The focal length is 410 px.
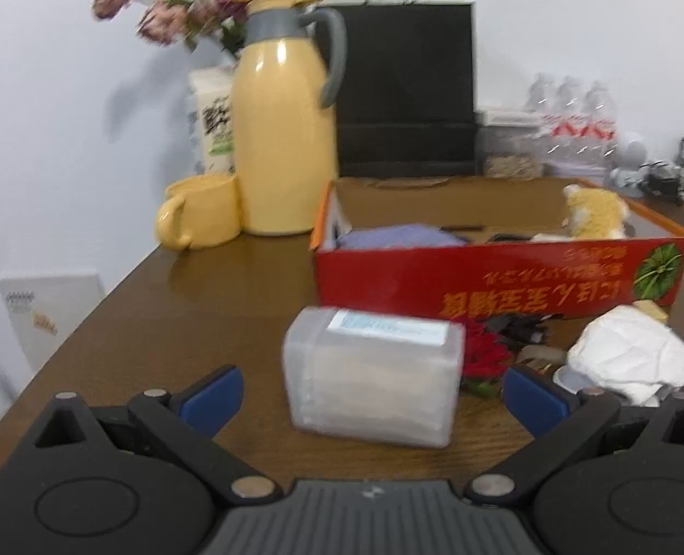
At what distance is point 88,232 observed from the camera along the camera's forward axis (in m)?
0.82

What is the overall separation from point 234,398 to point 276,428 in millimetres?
106

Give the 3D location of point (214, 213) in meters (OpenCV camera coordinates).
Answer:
(-0.162, -0.080, 0.499)

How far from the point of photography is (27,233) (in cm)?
83.1

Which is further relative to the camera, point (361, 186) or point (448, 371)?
point (361, 186)

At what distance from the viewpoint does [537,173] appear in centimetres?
60.2

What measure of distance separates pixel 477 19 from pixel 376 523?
80.0 centimetres

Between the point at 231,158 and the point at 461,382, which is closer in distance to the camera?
the point at 461,382

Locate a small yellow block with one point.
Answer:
(651, 309)

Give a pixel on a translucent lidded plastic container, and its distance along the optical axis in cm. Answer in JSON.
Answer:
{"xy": [374, 378], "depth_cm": 18.3}

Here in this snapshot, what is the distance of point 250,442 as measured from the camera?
21.6 centimetres

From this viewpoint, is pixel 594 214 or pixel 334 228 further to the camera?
pixel 334 228

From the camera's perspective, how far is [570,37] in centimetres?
61.0

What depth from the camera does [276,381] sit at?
0.27 meters

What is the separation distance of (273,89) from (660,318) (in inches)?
18.68

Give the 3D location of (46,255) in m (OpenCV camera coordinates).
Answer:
(-0.764, -0.050, 0.854)

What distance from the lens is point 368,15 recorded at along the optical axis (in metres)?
0.55

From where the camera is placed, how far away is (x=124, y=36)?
0.65 meters

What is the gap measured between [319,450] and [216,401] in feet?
0.35
